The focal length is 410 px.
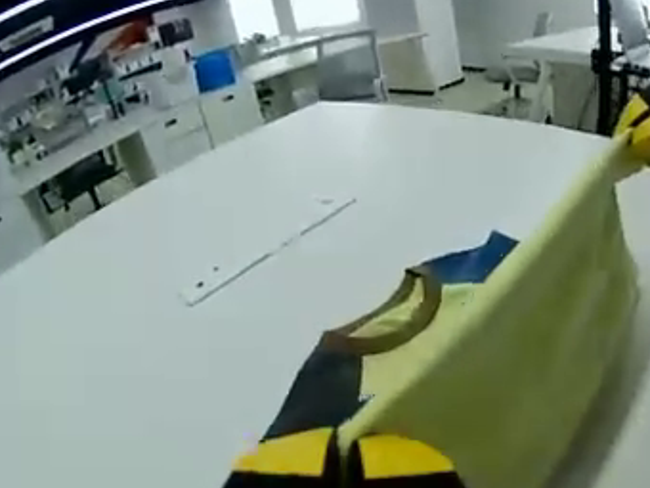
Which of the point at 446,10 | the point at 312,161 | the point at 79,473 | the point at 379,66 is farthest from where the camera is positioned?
the point at 446,10

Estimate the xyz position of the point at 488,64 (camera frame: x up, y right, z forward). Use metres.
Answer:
(2.357, 2.090, 4.585)

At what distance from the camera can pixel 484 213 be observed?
0.51m

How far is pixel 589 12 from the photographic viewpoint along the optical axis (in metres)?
3.29

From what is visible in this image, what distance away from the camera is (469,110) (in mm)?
3387

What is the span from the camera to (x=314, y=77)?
10.412 ft

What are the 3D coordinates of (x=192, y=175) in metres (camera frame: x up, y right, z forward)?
(0.168, -0.320, 0.933)

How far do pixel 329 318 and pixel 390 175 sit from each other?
342 millimetres

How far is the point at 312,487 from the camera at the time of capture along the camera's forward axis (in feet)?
0.27

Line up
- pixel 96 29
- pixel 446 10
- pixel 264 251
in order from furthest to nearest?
pixel 96 29, pixel 446 10, pixel 264 251

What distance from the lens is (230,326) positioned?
0.43 metres

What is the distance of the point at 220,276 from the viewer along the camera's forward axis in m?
0.52

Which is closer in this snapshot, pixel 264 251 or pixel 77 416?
pixel 77 416

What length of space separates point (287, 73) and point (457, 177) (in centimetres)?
300.4

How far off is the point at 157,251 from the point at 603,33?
1.06 metres

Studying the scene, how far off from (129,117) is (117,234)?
2.36 m

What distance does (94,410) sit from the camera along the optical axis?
358 millimetres

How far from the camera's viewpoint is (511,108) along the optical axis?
10.601 ft

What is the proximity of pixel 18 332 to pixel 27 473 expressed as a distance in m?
0.33

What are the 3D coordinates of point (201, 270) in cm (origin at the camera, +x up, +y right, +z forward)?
(-3.6, -17.1, 54.4)

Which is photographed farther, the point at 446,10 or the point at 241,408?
the point at 446,10

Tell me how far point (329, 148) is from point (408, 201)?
1.073 feet
